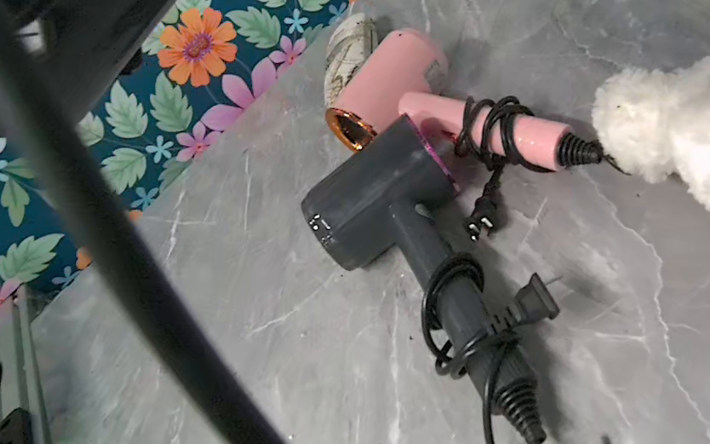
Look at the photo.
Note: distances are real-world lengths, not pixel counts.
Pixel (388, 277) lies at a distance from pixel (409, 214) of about 6.5 cm.
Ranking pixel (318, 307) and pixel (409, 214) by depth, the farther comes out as pixel (318, 307).
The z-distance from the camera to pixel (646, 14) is 47.6 cm.
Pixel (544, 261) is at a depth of 40.1 cm.
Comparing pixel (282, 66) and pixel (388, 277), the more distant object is pixel (282, 66).
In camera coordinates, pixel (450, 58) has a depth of 60.8 cm.
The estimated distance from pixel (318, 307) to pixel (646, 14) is 38.0 cm.
